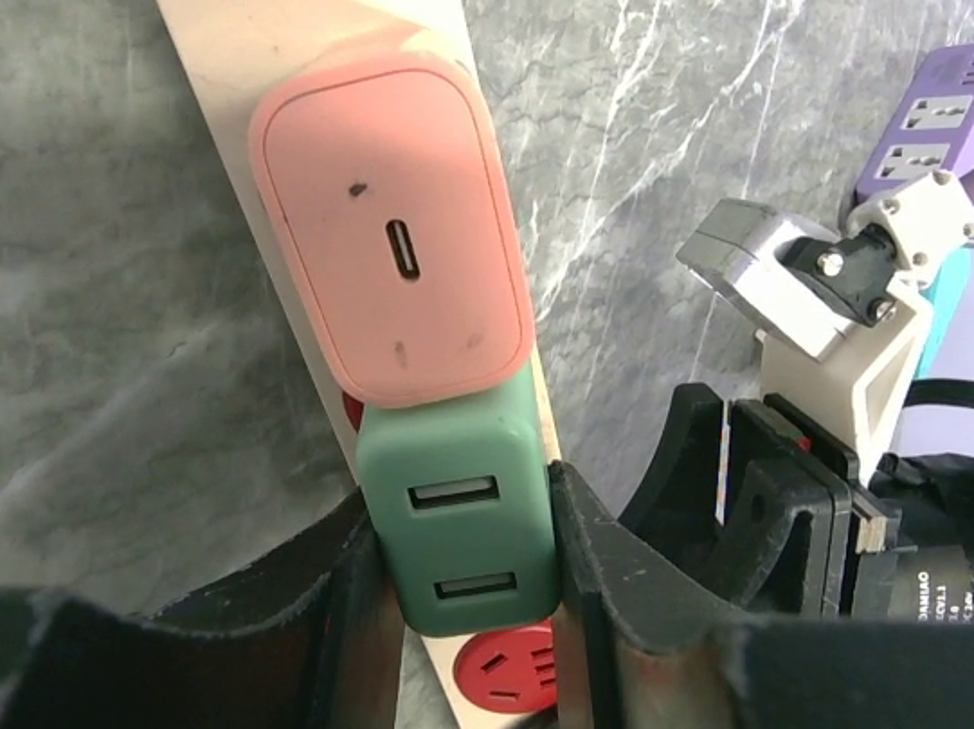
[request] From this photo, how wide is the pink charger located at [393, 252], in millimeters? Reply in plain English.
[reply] The pink charger located at [393, 252] is approximately 32 millimeters in width.
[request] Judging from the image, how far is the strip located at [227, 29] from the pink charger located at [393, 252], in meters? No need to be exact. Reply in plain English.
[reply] The 3D distance between the strip located at [227, 29] and the pink charger located at [393, 252] comes to 0.05 meters.
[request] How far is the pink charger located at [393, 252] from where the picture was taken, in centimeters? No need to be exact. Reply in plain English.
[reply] The camera sees the pink charger located at [393, 252] at a depth of 10 centimeters.
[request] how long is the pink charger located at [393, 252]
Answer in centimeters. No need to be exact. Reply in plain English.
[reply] The overall length of the pink charger located at [393, 252] works out to 5 centimeters.
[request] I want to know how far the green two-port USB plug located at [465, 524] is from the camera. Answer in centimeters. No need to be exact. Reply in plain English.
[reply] From where the picture was taken, the green two-port USB plug located at [465, 524] is about 11 centimeters away.
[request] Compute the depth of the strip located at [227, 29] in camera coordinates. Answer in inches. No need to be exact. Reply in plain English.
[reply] From where the picture was taken, the strip located at [227, 29] is about 5 inches away.
